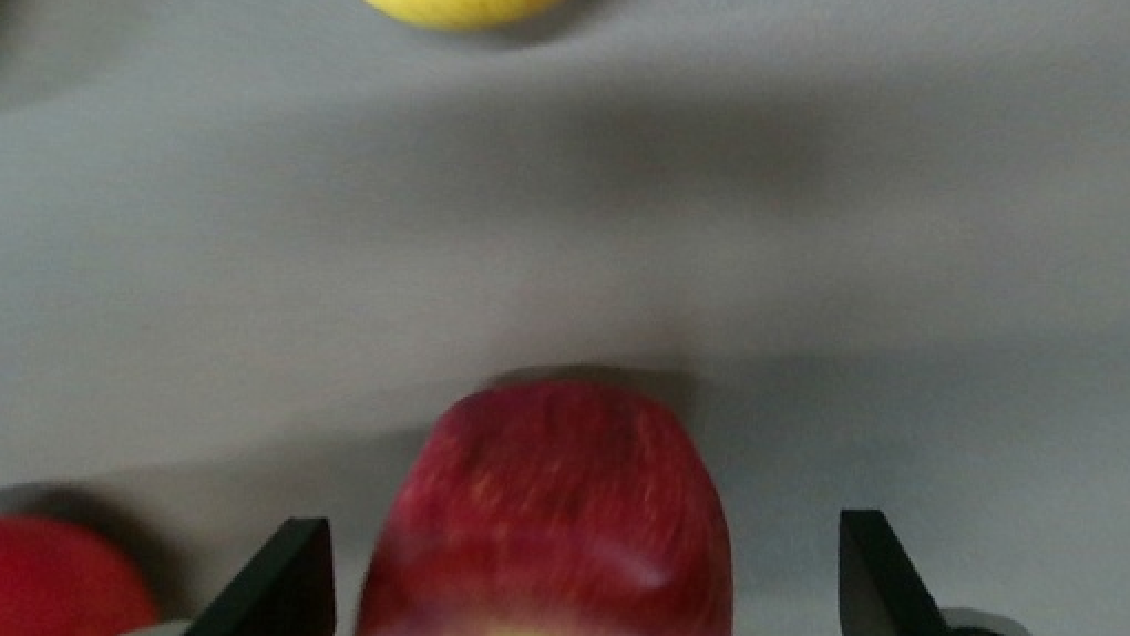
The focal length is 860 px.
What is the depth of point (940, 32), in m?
0.155
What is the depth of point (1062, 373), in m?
0.176
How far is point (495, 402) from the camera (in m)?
0.160
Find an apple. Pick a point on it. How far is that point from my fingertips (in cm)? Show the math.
Where the fingertips would meet: at (591, 533), depth ≈ 16.4 cm
Apple: at (546, 592), depth ≈ 13.2 cm
Ahead = object depth - fingertip depth = 13.2 - 16.4 = -3.2 cm
Right of the fingertips ≈ -0.5 cm
Down from the fingertips ≈ -0.3 cm
Straight-line distance = sqrt(ahead^2 + right^2 + down^2) = sqrt((-3.2)^2 + (-0.5)^2 + (-0.3)^2) = 3.3 cm
